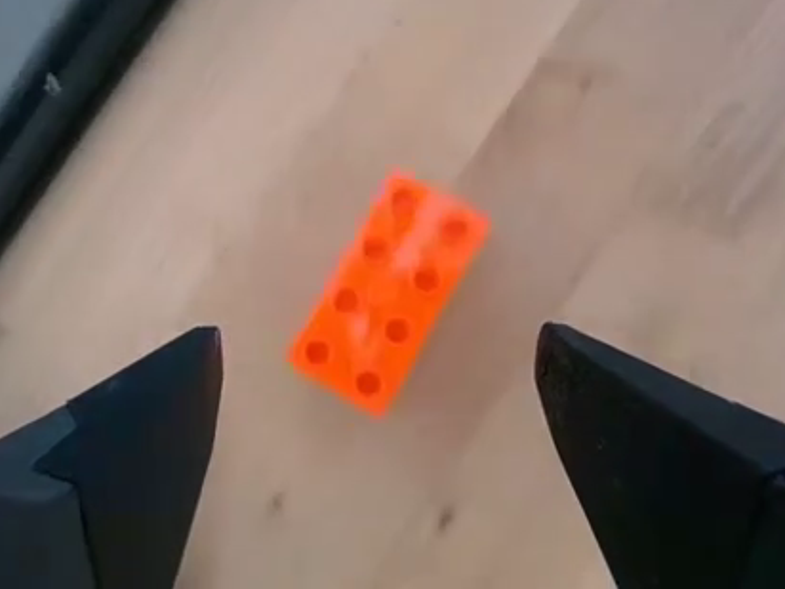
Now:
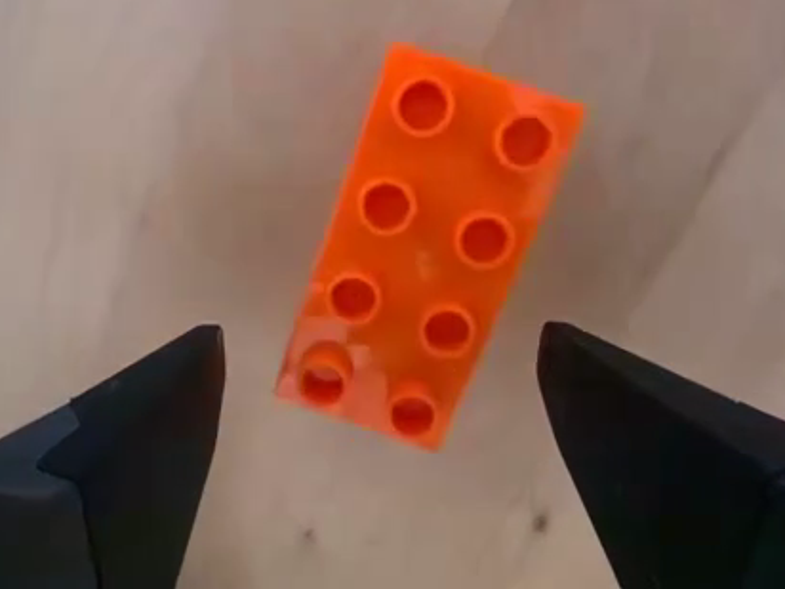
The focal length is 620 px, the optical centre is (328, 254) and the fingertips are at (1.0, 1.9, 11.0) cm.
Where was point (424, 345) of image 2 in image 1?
[383, 337]
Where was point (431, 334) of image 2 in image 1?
[388, 331]
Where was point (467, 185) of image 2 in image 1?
[420, 249]
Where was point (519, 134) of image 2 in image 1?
[452, 227]
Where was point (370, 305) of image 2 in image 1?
[355, 307]
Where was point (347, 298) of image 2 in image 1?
[343, 300]
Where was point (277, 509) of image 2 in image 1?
[258, 474]
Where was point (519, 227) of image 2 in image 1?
[446, 276]
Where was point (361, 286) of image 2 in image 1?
[352, 295]
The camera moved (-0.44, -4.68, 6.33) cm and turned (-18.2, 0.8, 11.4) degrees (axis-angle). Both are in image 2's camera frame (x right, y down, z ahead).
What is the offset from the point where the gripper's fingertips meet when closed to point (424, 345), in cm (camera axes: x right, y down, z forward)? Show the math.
Same point in image 1: (383, 337)
Lens distortion: small
With the camera's turn undone = (383, 337) rotated by (18.2, -0.8, -11.4) degrees = (370, 128)
Disparity in y = 128 - 345 = -217 px
Pixels from centre = 128 - 254 = -126 px
Depth = (focal length * move down - pixels from centre * move ahead) / disparity = (620 * (-4.68) - (-126) * 6.33) / (-217) = (-2901.6 - (-797.58)) / (-217) = -2104.02 / (-217) = 9.7 cm
Right of the camera = (x - centre x) * depth / focal length = (424 - 328) * 9.7 / 620 = 1.5 cm
Down from the camera = (y - centre y) * depth / focal length = (345 - 254) * 9.7 / 620 = 1.4 cm
From the fingertips = (right, down, depth) - fingertips = (1.5, 1.4, 9.7) - (1.0, 1.9, 11.0) = (0.5, -0.5, -1.3) cm
Between the fingers? yes
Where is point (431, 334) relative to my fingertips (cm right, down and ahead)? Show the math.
Same point in image 1: (388, 331)
Lens distortion: small
With the camera's turn undone = (388, 331) rotated by (18.2, -0.8, -11.4) degrees = (374, 121)
Disparity in y = 121 - 334 = -213 px
Pixels from centre = 121 - 254 = -133 px
Depth = (focal length * move down - pixels from centre * move ahead) / disparity = (620 * (-4.68) - (-133) * 6.33) / (-213) = (-2901.6 - (-841.89)) / (-213) = -2059.71 / (-213) = 9.7 cm
Right of the camera = (x - centre x) * depth / focal length = (431 - 328) * 9.7 / 620 = 1.6 cm
Down from the camera = (y - centre y) * depth / focal length = (334 - 254) * 9.7 / 620 = 1.3 cm
From the fingertips = (right, down, depth) - fingertips = (1.6, 1.3, 9.7) - (1.0, 1.9, 11.0) = (0.6, -0.6, -1.3) cm
Between the fingers? maybe
